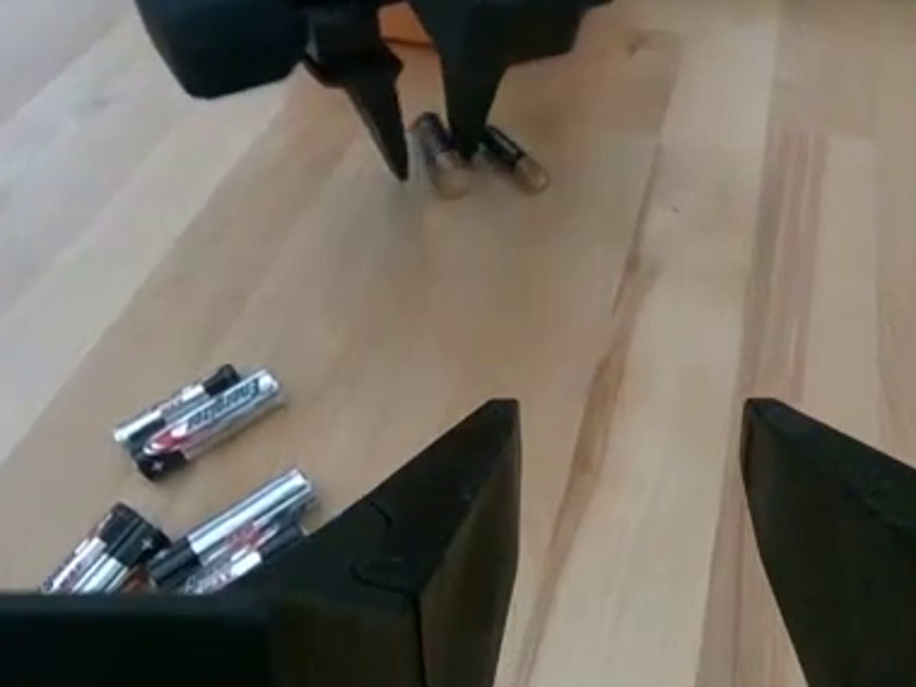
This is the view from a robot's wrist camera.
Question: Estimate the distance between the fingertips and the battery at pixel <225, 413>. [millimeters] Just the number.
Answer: 190

